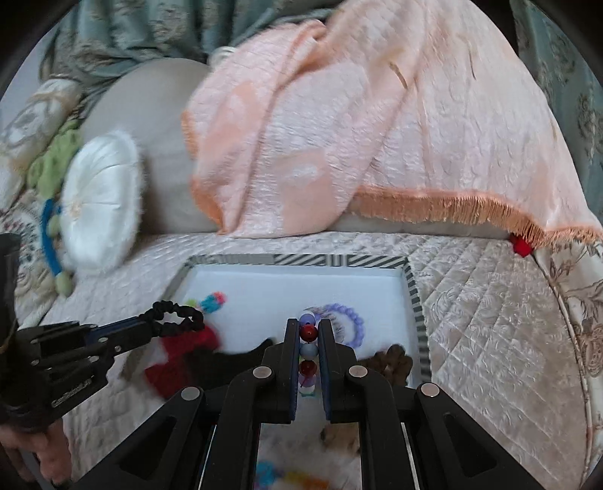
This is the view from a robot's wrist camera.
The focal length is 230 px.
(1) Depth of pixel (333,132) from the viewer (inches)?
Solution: 12.0
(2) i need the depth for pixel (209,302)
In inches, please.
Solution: 11.6
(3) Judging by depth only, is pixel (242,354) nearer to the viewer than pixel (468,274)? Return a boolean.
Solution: true
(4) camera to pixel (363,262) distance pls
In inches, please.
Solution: 11.8
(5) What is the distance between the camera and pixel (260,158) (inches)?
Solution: 14.5
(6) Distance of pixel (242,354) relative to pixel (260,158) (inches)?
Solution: 12.4
